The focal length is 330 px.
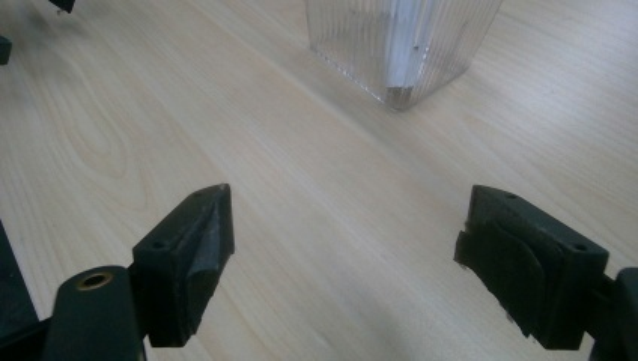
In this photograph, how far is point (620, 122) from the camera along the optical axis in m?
0.211

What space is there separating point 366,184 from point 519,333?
4.00 inches

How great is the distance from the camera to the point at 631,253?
0.165 meters

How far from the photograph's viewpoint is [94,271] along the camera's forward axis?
0.211ft

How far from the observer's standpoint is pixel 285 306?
0.155 m

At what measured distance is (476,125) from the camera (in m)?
0.211

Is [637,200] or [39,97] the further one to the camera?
[39,97]

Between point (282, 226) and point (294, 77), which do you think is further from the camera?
point (294, 77)

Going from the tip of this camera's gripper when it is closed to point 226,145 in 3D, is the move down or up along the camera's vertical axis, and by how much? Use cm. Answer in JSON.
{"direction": "up", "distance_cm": 2.9}

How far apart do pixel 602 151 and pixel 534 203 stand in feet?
0.212

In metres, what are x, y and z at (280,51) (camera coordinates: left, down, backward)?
(0.030, -0.101, -0.256)

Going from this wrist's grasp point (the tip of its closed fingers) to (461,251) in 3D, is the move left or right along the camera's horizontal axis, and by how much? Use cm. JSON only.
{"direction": "right", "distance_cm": 3.5}

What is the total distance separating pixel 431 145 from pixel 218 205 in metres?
0.154

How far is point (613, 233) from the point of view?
0.560 feet

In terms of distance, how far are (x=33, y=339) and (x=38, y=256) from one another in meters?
0.153

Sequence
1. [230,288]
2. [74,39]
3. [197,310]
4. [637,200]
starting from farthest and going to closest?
1. [74,39]
2. [637,200]
3. [230,288]
4. [197,310]

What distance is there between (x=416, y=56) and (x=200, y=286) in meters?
0.160

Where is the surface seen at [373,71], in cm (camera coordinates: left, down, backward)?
(-3.6, -7.0, -20.9)

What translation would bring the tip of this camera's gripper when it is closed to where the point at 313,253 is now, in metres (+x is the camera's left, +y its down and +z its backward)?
(0.011, 0.031, -0.056)

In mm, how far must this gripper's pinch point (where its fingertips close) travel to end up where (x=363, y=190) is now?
77

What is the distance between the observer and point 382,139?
0.207m

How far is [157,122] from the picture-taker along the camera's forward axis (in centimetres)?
22.0

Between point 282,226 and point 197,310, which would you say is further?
point 282,226

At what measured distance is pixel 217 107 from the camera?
22.6 centimetres

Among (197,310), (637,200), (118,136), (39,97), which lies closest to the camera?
(197,310)

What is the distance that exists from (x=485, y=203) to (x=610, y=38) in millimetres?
276

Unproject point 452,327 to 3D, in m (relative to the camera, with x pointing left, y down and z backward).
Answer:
(-0.061, 0.067, -0.148)
